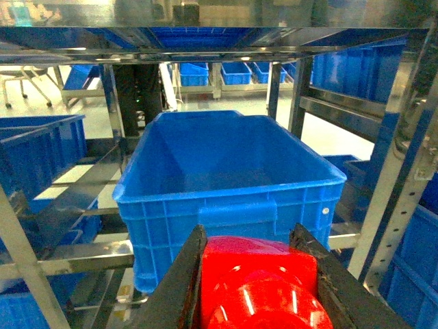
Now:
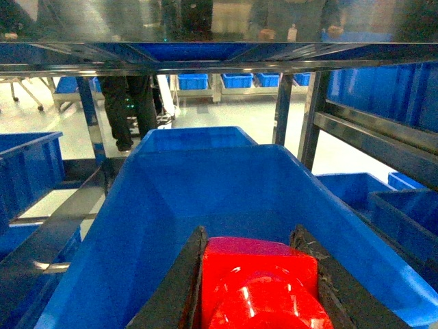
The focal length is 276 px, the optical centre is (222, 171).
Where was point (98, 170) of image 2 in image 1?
[115, 146]
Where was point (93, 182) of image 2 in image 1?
[111, 157]
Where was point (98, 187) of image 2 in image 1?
[115, 162]
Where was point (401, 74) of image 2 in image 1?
[364, 61]
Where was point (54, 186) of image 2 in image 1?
[77, 161]
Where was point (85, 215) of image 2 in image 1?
[107, 181]
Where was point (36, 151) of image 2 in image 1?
[67, 128]
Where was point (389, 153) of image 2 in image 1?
[353, 122]
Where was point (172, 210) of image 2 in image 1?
[181, 167]
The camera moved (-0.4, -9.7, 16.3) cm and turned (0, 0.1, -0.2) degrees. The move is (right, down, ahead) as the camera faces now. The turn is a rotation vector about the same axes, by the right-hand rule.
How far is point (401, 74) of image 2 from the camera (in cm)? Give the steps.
In image 1: (364, 61)
Lens distortion: small
Corrected for the turn = (364, 61) rotated by (0, -0.1, 0.2) degrees = (364, 62)
Parallax in x = 364 − 401 = -37 px
Pixels from centre = 364 − 222 = 142 px
Depth = (focal length × move right − pixels from centre × move ahead) ÷ parallax = (276 × (-0.4) − 142 × 16.3) ÷ (-37) = (-110.4 − 2314.6) ÷ (-37) = -2425 ÷ (-37) = 65.5 cm
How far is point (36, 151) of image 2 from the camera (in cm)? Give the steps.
In image 1: (67, 128)
Lens distortion: small
Corrected for the turn = (67, 128) rotated by (0, -0.1, 0.2) degrees = (67, 127)
Parallax in x = 67 − 36 = 31 px
Pixels from centre = 67 − 222 = -155 px
Depth = (focal length × move right − pixels from centre × move ahead) ÷ parallax = (276 × (-0.4) − (-155) × 16.3) ÷ 31 = (-110.4 − (-2526.5)) ÷ 31 = 2416.1 ÷ 31 = 77.9 cm
